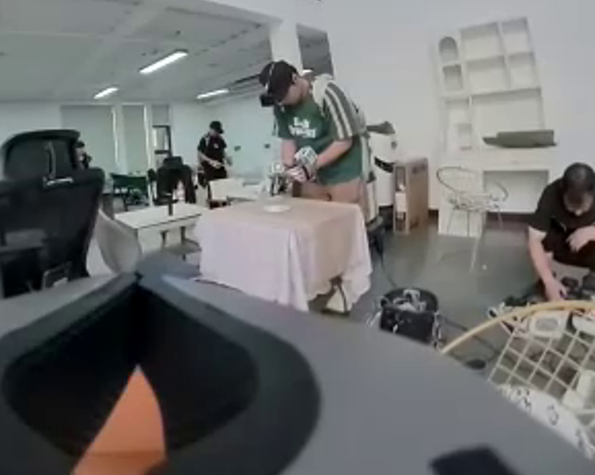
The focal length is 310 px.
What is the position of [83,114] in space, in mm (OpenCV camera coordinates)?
(-3196, -1782, 3730)

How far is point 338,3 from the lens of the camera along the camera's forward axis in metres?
3.110

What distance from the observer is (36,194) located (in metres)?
0.672

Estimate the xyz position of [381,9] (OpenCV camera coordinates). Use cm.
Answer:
(110.2, -223.5, 292.5)

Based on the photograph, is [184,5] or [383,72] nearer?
[184,5]

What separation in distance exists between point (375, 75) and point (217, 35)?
6.439 feet

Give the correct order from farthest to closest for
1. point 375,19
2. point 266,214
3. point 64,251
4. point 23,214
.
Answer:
1. point 375,19
2. point 266,214
3. point 64,251
4. point 23,214

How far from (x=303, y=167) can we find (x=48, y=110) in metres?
4.438

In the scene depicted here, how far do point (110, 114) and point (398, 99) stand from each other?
4161 millimetres

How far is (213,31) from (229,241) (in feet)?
9.817

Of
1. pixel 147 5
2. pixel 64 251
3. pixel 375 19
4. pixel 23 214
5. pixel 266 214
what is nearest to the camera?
pixel 23 214

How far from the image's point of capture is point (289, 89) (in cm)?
158.4

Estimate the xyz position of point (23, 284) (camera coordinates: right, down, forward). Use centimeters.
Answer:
(-86.9, 23.8, 81.5)

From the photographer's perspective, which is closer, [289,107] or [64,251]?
[64,251]

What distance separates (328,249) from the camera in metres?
1.528

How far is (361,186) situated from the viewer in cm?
186.4

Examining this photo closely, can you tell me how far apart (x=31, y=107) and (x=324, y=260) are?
474.8 cm

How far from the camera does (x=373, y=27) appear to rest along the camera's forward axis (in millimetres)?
3046

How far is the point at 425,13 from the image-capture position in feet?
9.032

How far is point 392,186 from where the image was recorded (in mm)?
3015

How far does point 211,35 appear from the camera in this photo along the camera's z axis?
3.245 meters

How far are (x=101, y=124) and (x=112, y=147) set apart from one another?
43.2 centimetres
